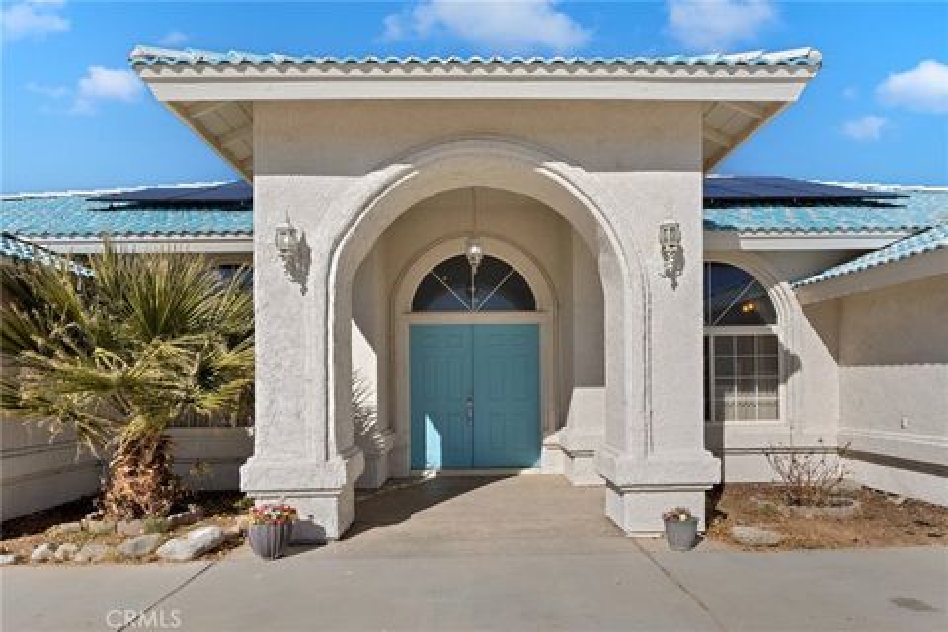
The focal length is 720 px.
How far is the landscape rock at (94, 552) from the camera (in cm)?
708.0
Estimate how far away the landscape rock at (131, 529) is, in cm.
778.1
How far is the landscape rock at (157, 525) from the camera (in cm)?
773.4
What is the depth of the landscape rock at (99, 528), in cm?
779.3
